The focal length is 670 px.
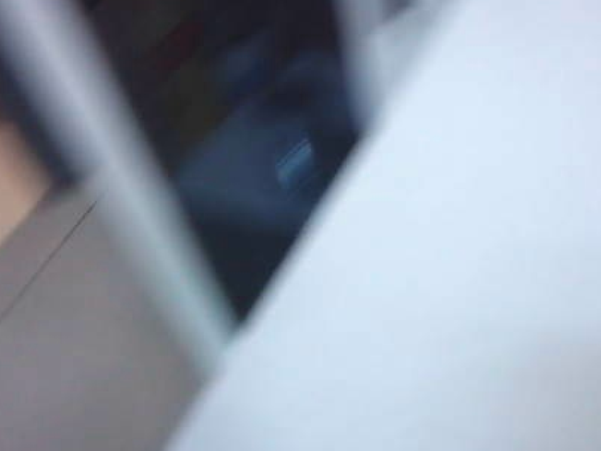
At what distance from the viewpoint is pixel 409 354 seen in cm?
17.3

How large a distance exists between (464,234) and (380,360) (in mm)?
48

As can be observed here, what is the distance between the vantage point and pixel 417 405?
0.16m

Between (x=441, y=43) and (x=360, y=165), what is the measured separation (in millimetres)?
73

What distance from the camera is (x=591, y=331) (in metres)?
0.17

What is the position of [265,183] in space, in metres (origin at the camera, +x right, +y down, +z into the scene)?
(-0.032, -0.038, 0.626)

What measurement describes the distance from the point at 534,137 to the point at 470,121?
2.3 cm

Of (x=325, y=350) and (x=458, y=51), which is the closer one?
(x=325, y=350)

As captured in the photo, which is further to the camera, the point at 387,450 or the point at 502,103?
the point at 502,103

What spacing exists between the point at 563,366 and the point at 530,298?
22mm

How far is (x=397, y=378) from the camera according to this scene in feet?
0.56

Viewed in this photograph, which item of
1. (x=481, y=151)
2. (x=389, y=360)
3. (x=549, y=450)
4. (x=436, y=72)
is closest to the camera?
(x=549, y=450)

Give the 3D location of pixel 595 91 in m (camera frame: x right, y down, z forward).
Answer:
(0.100, -0.046, 0.225)

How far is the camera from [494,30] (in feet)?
0.86

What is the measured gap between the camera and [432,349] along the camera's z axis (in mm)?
173

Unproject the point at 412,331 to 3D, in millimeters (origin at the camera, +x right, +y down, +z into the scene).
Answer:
(30, 28, 177)

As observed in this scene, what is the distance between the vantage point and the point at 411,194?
0.694 feet

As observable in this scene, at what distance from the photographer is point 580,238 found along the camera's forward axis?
185mm

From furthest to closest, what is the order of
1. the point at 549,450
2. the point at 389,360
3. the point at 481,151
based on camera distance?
the point at 481,151, the point at 389,360, the point at 549,450

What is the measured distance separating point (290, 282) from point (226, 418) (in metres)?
0.04

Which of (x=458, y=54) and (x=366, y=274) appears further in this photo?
(x=458, y=54)

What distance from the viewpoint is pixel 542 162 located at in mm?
208
